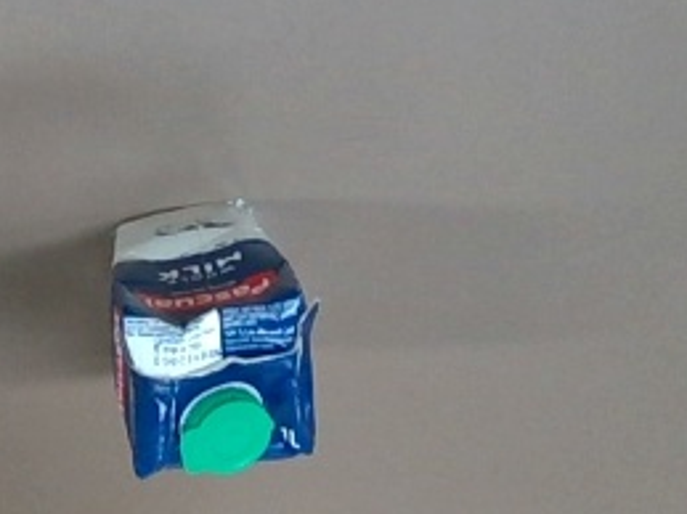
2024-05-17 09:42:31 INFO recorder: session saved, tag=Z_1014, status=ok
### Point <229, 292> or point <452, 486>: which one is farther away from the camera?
point <452, 486>

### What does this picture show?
It shows a blue Pascual milk carton with a green cap on a plain greyish-brown surface, seen from above.

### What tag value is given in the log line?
The tag value is Z_1014.

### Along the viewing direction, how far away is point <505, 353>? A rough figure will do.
24 inches

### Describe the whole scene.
A single milk carton, mostly dark blue with a white part and red details, is on a plain greyish-brown surface. The camera looks down towards its top, so the green cap is nearest and the printing on the front appears upside down. Soft shadows fall on the surface around it, and the rest of the view is empty.

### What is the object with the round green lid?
It is a carton of milk.

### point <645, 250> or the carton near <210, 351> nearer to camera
the carton near <210, 351>

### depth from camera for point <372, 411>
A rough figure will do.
24 inches

